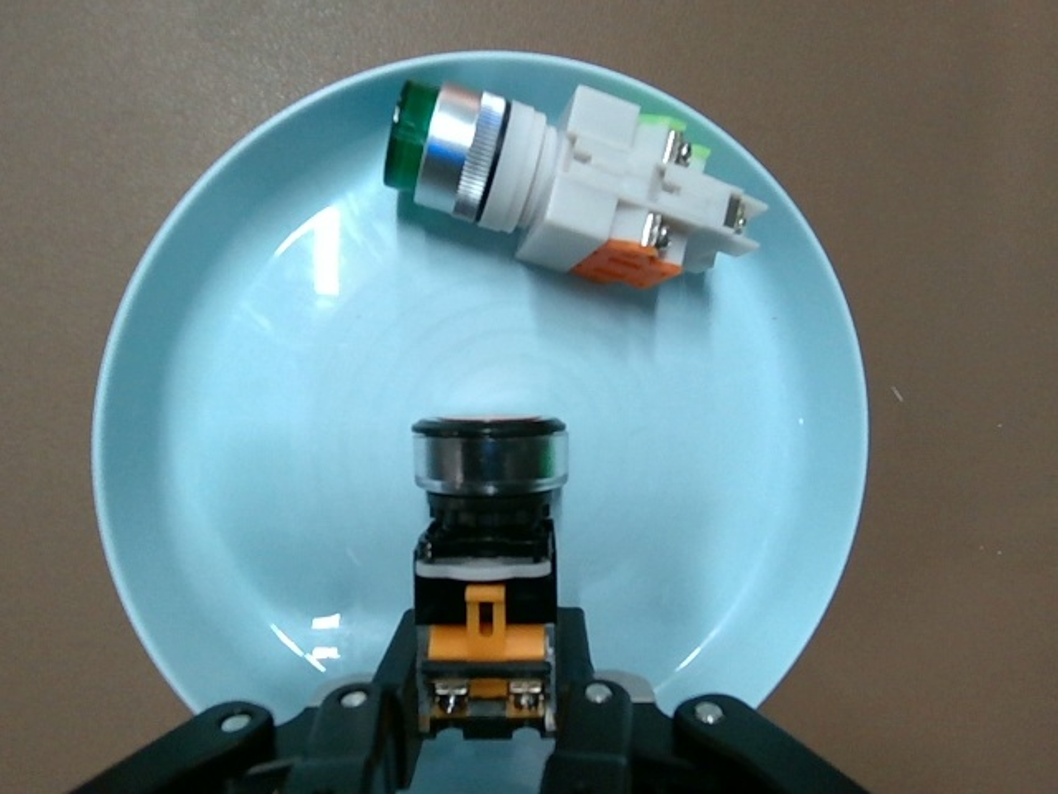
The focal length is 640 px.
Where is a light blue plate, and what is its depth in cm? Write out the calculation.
Pixel: (250, 414)
Opposite edges: (98, 390), (863, 377)
Size in the image = sqrt((863 - 98)^2 + (390 - 377)^2) = 765 px
Real size: about 18.2 cm
Depth = focal length * real size / size in the image = 640 * 18.2 / 765 = 15.2 cm
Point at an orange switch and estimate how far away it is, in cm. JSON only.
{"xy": [490, 546], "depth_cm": 13.7}
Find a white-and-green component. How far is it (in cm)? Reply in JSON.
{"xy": [562, 164], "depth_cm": 13.5}
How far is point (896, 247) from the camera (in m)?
0.19
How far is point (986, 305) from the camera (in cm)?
20.0
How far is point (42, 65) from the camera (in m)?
0.14
